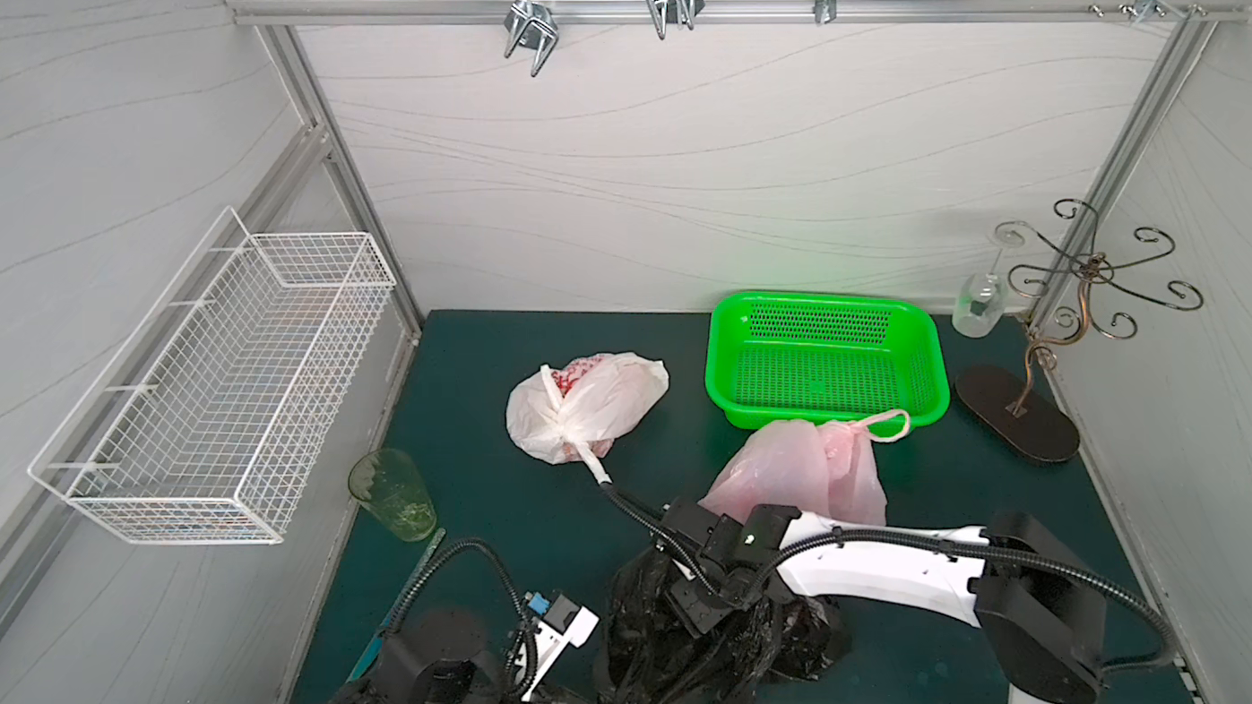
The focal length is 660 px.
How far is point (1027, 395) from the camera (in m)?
1.054
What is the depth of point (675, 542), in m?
0.658
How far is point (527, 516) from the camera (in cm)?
96.7
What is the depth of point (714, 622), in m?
0.744
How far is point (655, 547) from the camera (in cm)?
67.1
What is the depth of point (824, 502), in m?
0.876
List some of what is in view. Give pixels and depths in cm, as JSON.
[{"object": "green plastic basket", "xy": [772, 356], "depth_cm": 118.1}, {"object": "white plastic bag", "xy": [571, 412], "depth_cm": 95.1}, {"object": "metal hook stand", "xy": [988, 397], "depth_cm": 109.7}, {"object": "clear glass bottle", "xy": [981, 304], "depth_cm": 98.3}]
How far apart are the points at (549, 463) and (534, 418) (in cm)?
7.1
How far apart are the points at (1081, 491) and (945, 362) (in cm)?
29.2
